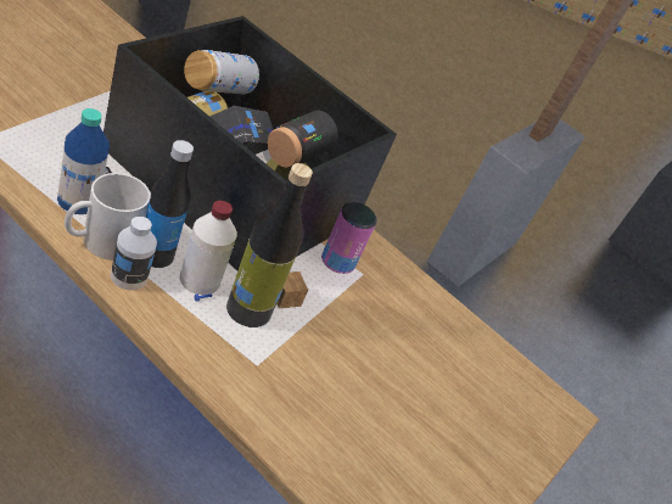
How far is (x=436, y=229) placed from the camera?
289.6 centimetres

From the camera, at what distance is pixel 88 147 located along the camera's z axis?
1285 millimetres

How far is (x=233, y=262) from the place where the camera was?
1393 millimetres

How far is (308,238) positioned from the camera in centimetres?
145.3

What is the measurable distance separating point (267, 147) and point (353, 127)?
164mm

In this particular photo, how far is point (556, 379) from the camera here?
254.2cm

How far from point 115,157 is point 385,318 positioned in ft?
1.877

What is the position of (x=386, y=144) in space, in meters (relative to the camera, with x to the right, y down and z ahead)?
(0.090, -0.192, 1.444)

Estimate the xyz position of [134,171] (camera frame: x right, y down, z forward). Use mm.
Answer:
(-362, -146, 1472)

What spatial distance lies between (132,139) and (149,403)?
812mm

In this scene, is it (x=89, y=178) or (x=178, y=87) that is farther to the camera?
(x=178, y=87)

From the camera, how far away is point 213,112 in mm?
1495

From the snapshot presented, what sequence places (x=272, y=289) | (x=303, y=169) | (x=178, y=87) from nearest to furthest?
(x=303, y=169) → (x=272, y=289) → (x=178, y=87)

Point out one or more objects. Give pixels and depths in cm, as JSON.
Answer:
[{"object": "bottle", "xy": [171, 205], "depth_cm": 125.1}, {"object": "jar", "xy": [222, 72], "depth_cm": 146.4}, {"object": "block", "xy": [292, 291], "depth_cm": 134.3}]

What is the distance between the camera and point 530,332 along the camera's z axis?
8.723 feet

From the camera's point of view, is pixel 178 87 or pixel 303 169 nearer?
pixel 303 169

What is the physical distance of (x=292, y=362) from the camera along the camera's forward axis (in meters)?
1.292

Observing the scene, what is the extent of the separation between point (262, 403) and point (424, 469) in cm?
26.3
